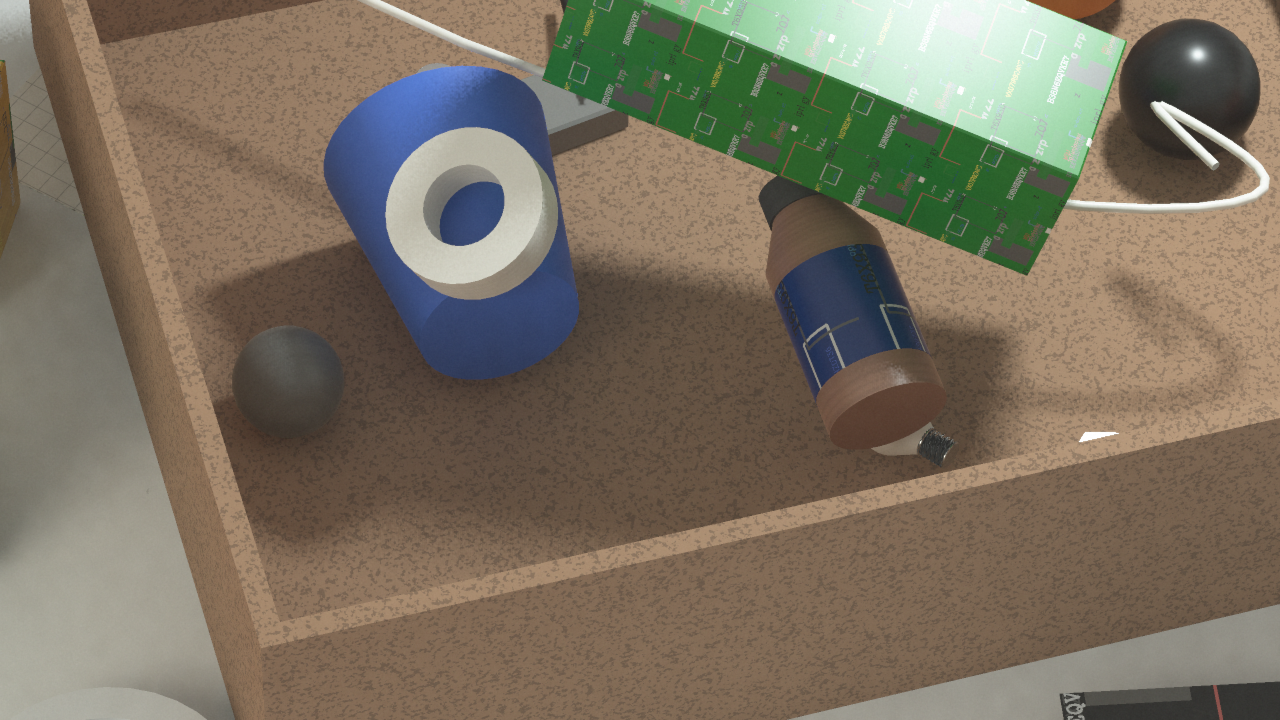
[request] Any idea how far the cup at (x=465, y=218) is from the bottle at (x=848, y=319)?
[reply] 0.15 m
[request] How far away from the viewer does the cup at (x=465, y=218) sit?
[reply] 1.79 m
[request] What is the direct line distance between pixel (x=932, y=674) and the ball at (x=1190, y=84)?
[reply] 0.28 m
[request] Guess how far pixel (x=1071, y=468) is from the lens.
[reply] 1.68 m
